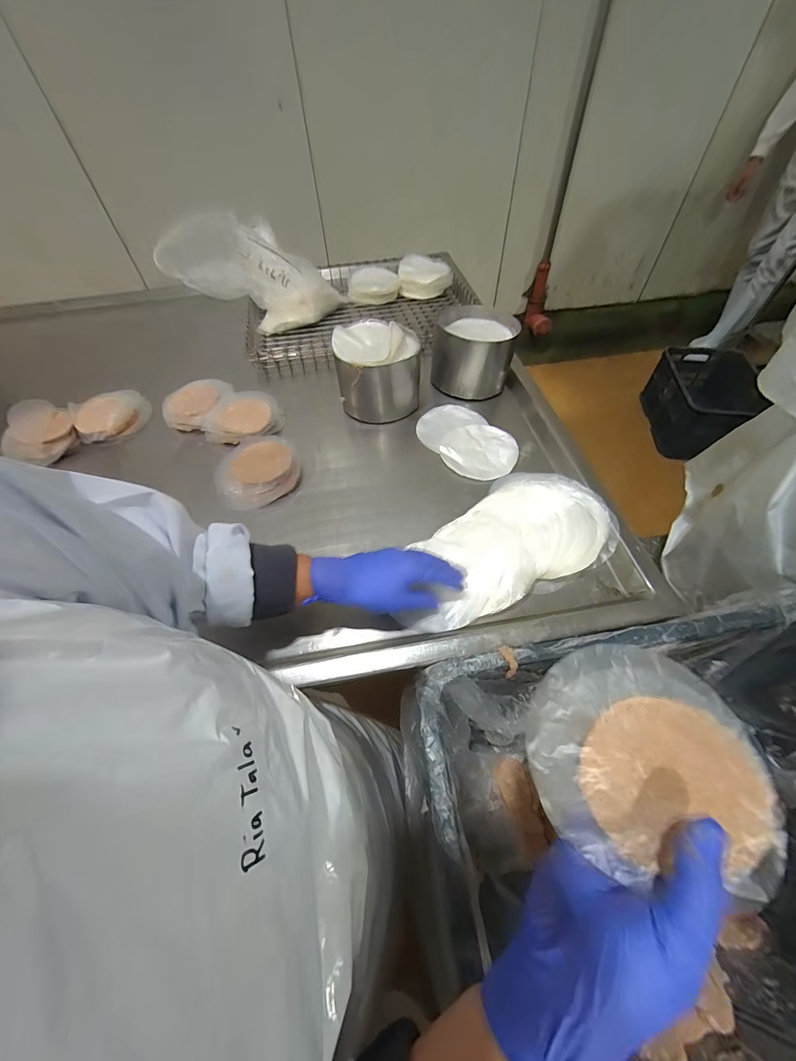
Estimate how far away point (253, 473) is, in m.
0.563
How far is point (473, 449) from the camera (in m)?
0.600
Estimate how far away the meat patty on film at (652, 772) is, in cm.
22.7
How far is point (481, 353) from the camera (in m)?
0.650
